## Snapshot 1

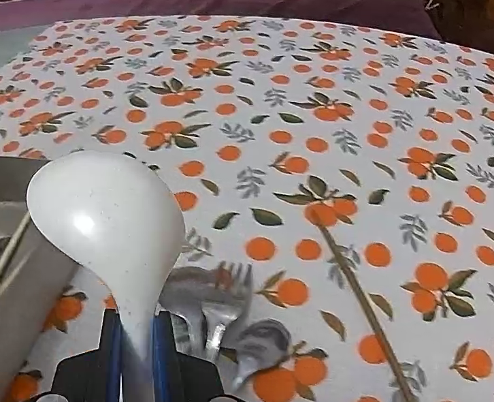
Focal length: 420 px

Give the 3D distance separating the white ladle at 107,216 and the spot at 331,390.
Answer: Roughly 7.1 inches in a straight line.
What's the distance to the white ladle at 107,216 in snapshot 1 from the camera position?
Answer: I'd estimate 4.6 inches.
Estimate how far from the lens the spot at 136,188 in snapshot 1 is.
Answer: The camera is 5.0 inches from the spot at 136,188 in snapshot 1.
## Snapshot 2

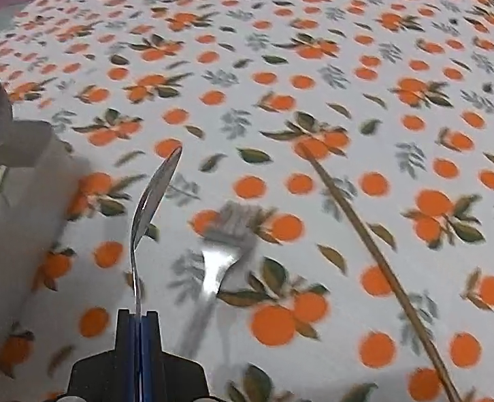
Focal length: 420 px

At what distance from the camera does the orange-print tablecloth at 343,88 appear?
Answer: I'd say 14.1 inches.
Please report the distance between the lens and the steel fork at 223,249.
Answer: The depth is 10.2 inches.
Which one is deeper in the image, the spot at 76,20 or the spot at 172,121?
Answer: I'd go with the spot at 76,20.
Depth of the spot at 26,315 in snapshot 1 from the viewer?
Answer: About 9.1 inches.
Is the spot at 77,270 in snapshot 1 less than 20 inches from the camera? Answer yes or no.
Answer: yes
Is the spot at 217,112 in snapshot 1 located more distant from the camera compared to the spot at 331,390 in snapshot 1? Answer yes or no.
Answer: yes
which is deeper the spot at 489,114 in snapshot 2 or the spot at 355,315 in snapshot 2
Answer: That's the spot at 489,114 in snapshot 2.
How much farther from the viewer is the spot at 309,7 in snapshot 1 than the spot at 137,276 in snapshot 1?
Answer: Just about 32.7 inches.
